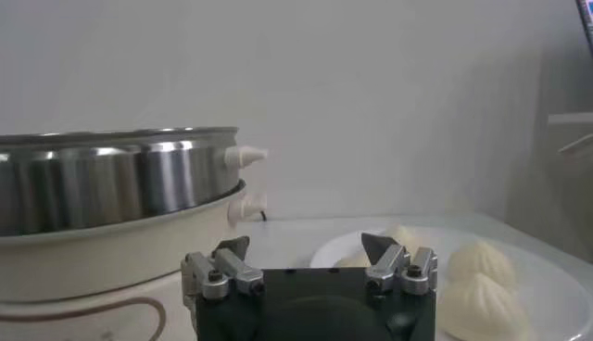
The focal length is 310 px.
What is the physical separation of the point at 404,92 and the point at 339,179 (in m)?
0.24

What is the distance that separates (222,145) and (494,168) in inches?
25.96

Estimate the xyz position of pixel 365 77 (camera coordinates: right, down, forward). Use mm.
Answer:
(147, -217, 671)

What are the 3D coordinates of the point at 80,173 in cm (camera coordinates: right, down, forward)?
(-17.8, -0.2, 24.6)

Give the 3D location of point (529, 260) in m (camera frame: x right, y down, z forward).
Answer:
(0.314, 0.115, 0.410)

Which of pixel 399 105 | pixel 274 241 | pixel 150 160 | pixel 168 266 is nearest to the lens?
pixel 150 160

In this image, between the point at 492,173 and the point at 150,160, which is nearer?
the point at 150,160

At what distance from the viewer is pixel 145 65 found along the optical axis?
2.209ft

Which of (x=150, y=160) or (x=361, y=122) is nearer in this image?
(x=150, y=160)

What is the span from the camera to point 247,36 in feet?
2.15

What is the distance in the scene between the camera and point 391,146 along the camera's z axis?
0.70 m

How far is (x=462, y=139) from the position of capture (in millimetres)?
695

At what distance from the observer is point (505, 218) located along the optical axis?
728 mm

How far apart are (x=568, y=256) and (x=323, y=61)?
1.822 feet

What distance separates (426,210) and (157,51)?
2.341ft

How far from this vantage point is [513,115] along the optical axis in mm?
685

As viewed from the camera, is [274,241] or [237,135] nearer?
[274,241]

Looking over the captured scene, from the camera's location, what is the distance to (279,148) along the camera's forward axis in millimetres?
700

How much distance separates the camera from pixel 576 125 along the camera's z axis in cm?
56.8

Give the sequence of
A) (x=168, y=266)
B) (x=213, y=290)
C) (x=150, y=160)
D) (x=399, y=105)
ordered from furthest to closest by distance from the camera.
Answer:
1. (x=399, y=105)
2. (x=168, y=266)
3. (x=150, y=160)
4. (x=213, y=290)

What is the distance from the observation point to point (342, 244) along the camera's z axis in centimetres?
51.4

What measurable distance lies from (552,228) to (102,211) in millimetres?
920

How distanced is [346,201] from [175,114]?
44.1 centimetres
